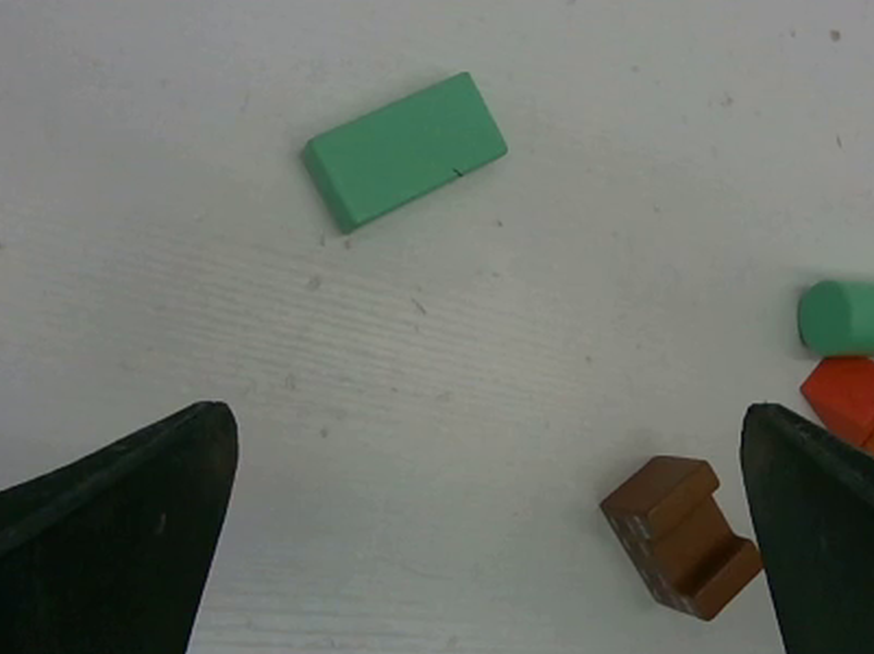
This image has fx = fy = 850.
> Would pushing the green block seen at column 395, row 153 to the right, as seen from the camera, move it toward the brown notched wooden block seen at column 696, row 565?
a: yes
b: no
a
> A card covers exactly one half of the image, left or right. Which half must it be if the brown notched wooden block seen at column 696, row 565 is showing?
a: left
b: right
a
